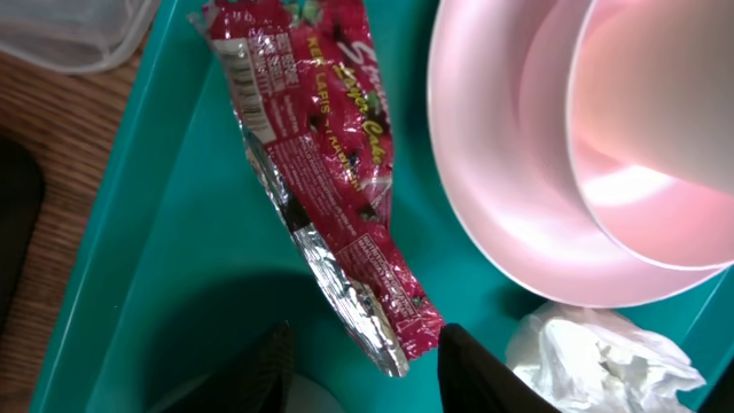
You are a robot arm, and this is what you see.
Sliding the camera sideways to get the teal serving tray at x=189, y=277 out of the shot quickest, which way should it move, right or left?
Right.
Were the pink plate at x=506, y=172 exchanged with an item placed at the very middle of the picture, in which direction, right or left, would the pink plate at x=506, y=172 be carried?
Left.
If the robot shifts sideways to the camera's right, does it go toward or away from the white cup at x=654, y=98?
Toward.
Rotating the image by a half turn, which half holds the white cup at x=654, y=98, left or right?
Left.
